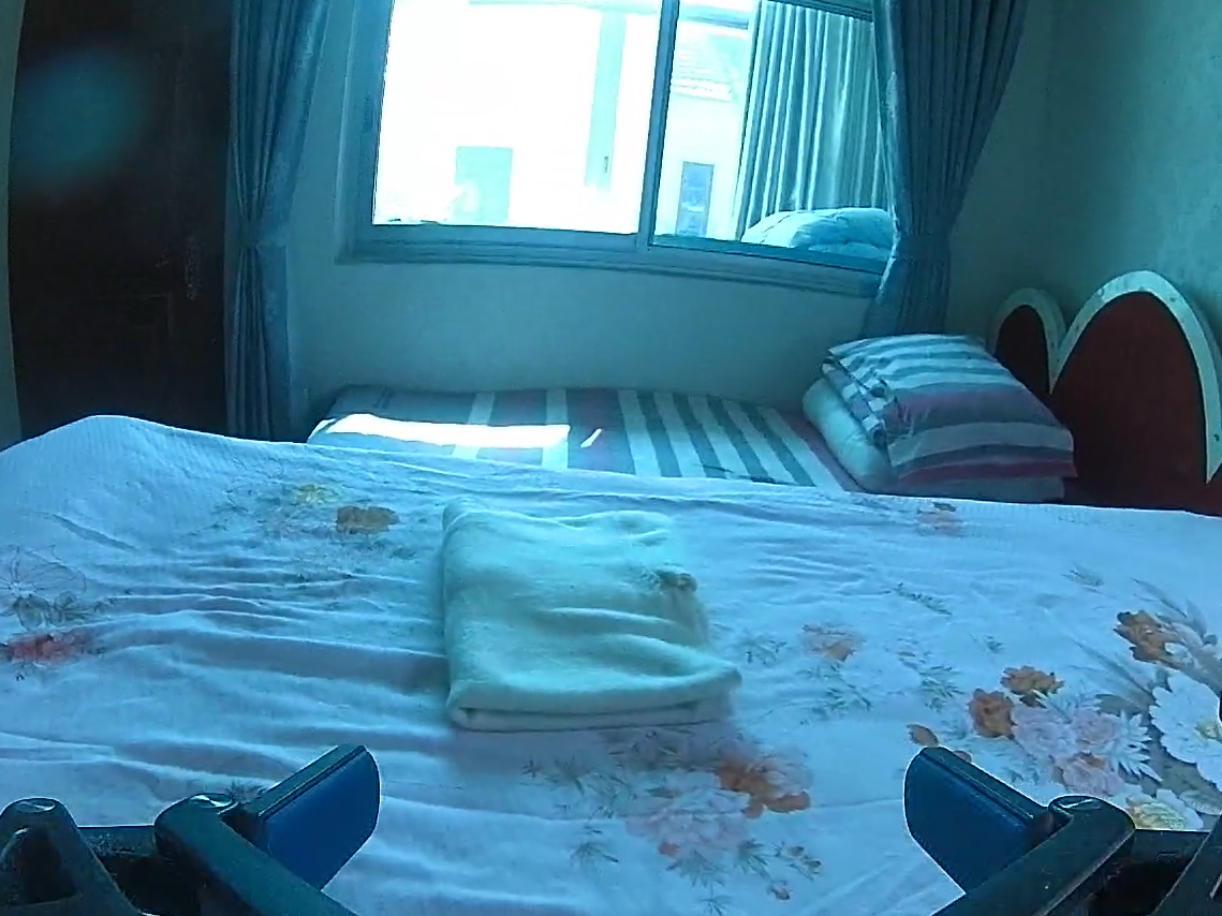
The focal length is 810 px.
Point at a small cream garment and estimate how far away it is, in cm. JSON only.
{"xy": [575, 619], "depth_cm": 58.9}
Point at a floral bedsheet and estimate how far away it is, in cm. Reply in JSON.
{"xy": [215, 677], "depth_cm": 49.1}
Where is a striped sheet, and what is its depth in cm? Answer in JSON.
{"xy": [645, 430], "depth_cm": 204.9}
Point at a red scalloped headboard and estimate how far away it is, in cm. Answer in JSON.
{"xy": [1171, 398], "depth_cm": 156.2}
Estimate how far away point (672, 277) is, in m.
2.257
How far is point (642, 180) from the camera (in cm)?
217.0
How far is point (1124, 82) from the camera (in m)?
1.640
